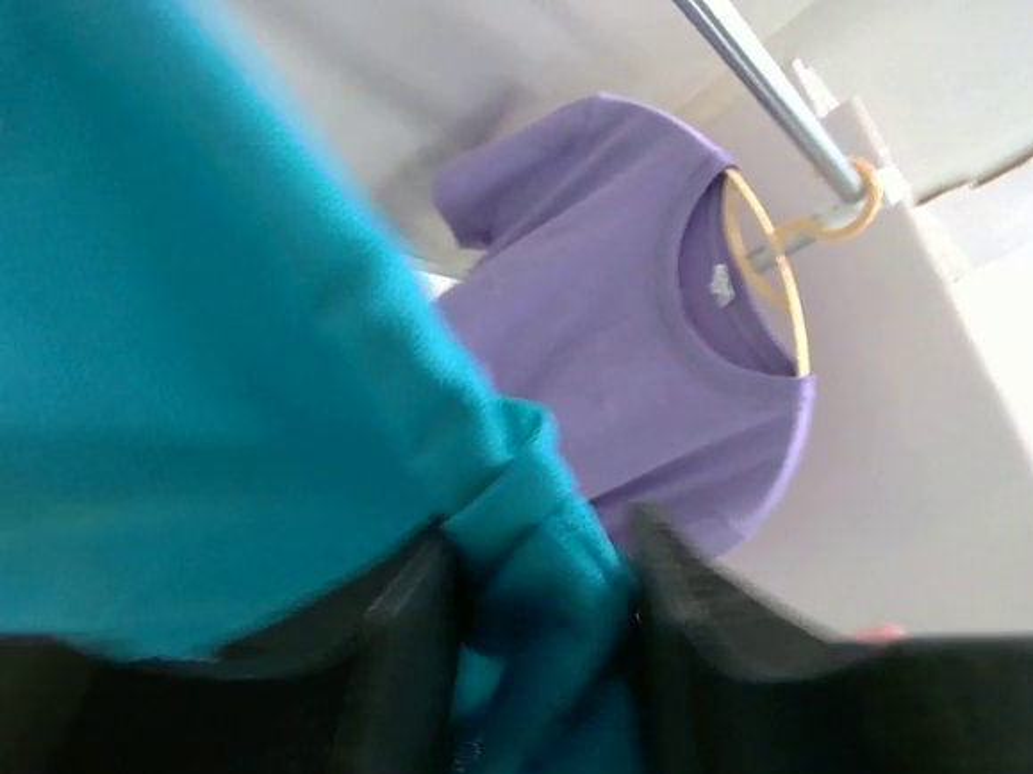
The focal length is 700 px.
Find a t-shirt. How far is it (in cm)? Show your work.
Location: (603, 307)
Endpoints: (533, 123), (736, 544)
Apparent size = √((736 - 533)² + (544 - 123)²) = 467 px
True size ≈ 44.3 cm
Depth = focal length × true size / apparent size = 700 × 44.3 / 467 = 66.4 cm
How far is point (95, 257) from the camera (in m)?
0.149
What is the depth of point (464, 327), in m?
0.689
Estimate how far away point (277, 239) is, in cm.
13.7
